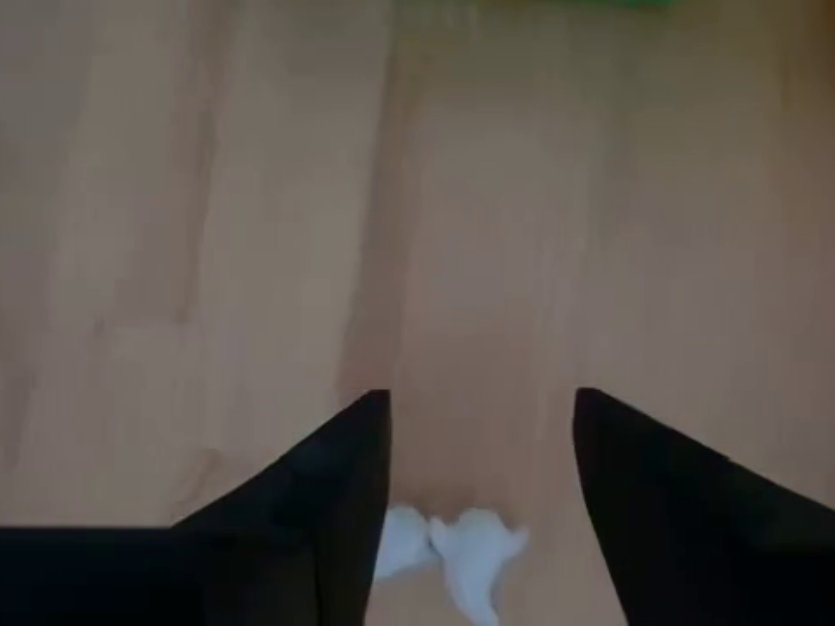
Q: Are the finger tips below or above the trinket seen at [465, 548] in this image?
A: above
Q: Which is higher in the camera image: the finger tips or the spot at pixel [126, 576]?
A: the finger tips
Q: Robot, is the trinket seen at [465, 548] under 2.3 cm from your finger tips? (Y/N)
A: N
